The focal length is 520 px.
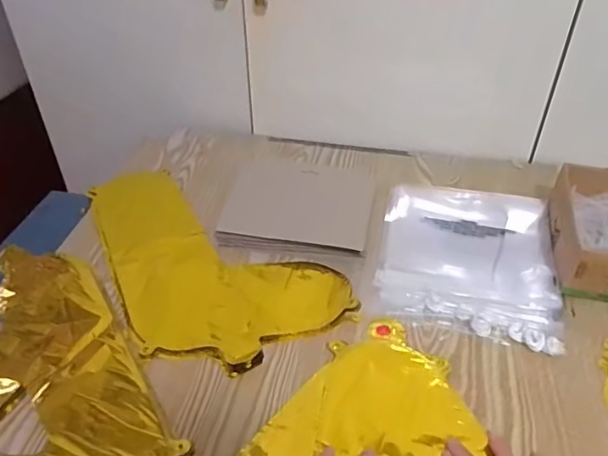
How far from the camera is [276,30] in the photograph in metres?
0.81

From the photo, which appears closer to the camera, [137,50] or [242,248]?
[242,248]

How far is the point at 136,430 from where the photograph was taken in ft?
1.57

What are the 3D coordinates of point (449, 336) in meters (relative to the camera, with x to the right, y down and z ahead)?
(0.157, 0.118, 0.576)

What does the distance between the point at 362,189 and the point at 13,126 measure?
29.39 inches

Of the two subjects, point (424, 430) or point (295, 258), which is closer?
point (424, 430)

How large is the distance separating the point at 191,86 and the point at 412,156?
2.707 feet

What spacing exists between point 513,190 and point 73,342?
63.4 centimetres

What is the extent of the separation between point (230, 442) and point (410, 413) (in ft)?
0.57

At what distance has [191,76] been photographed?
4.738 ft

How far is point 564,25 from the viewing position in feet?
2.44

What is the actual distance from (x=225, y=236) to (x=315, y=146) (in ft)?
0.86

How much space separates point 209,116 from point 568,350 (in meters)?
1.19

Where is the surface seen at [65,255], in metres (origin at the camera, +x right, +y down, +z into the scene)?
(-0.308, 0.036, 0.663)

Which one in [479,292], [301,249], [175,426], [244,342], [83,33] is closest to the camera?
[175,426]

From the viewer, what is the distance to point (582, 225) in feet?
2.28

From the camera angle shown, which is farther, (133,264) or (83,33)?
(83,33)

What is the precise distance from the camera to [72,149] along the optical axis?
120.9 centimetres

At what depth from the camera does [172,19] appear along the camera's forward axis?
4.429 ft

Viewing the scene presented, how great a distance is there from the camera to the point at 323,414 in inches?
19.70

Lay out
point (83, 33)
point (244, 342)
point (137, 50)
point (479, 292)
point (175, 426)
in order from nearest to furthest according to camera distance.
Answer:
point (175, 426) < point (244, 342) < point (479, 292) < point (83, 33) < point (137, 50)

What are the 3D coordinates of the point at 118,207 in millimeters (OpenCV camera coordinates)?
(-266, -30, 740)

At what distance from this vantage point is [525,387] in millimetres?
530
